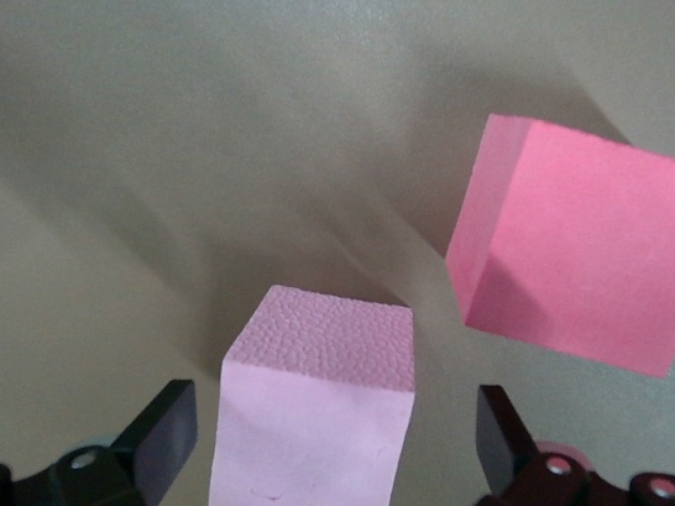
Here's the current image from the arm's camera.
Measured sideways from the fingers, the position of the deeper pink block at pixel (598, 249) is 72 mm to the right.
